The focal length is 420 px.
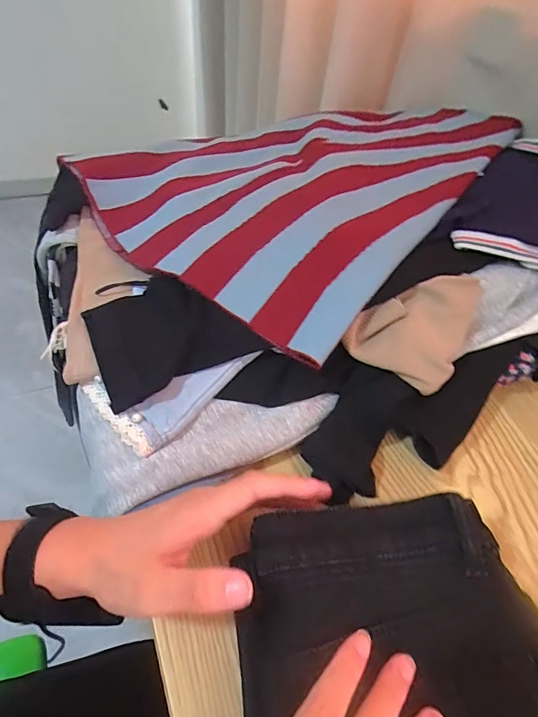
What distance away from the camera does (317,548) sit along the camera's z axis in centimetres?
25.7

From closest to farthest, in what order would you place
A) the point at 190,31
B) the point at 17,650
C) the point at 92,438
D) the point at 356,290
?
the point at 92,438
the point at 356,290
the point at 17,650
the point at 190,31

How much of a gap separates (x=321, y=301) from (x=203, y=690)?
30.1 centimetres

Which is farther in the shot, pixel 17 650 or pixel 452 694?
pixel 17 650

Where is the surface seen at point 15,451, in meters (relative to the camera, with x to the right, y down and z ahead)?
(-0.718, 0.263, 1.182)

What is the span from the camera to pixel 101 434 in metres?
0.35

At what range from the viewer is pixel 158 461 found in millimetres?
328

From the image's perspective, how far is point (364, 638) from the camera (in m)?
0.24

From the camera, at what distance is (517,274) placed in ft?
1.41

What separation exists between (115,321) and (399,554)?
29.7 centimetres

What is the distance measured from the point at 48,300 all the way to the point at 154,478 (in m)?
0.37

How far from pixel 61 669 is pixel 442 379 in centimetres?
48.3

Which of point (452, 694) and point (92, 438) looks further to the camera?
point (92, 438)

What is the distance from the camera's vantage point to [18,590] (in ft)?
0.86

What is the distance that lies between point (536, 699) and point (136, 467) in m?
0.29

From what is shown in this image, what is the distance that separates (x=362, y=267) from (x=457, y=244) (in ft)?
0.40

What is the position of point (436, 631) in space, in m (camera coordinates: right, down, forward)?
(0.099, 0.160, 0.245)

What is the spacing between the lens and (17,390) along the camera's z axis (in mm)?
1259

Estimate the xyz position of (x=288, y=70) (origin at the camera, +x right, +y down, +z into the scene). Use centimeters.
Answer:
(3.9, -58.7, 84.8)

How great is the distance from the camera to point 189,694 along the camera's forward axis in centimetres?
26.5

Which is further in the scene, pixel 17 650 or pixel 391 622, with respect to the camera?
pixel 17 650

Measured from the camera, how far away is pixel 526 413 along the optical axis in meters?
0.42

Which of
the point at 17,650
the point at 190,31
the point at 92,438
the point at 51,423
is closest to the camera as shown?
the point at 92,438
